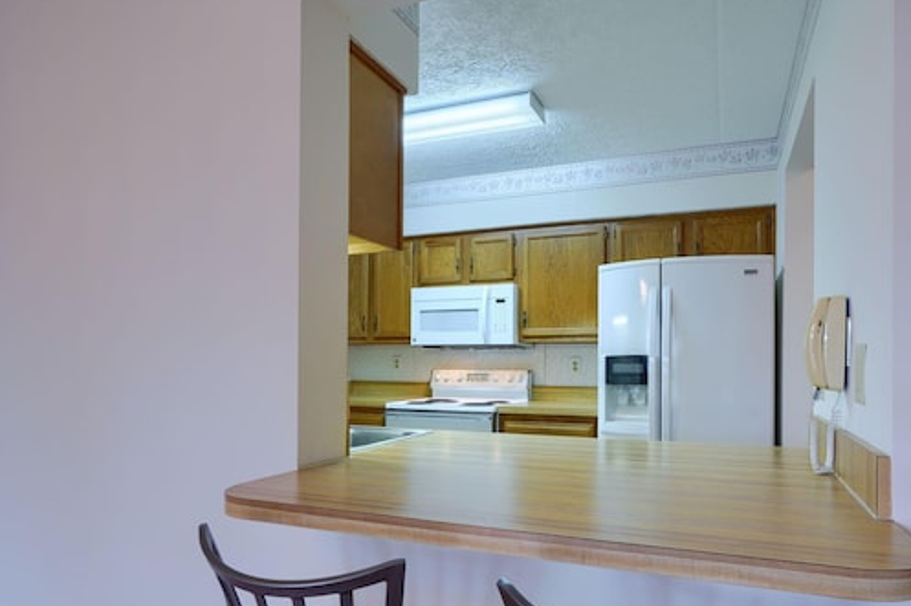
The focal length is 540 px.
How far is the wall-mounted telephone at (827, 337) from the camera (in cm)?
121.2
